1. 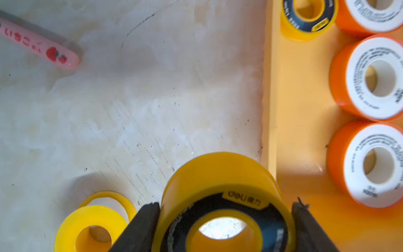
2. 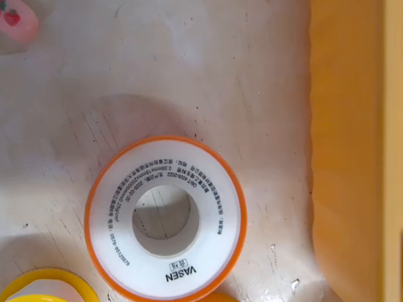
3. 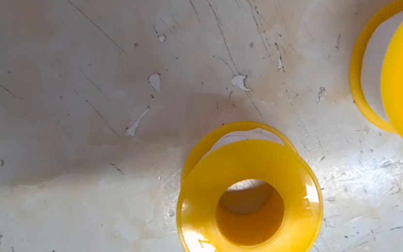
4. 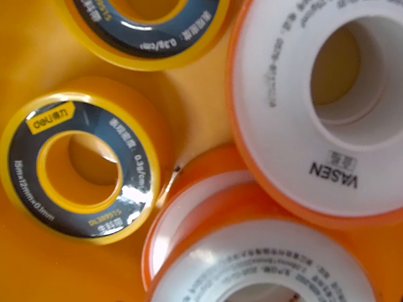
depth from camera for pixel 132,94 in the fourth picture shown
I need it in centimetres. 13
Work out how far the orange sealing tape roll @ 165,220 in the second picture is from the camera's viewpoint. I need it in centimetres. 16
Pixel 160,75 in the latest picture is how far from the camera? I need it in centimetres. 13
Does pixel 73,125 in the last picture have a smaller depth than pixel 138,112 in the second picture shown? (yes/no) yes
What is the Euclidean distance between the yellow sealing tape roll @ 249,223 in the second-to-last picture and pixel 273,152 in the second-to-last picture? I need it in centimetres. 4
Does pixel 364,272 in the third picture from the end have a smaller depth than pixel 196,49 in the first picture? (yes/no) yes
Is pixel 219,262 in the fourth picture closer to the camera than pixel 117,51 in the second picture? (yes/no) yes
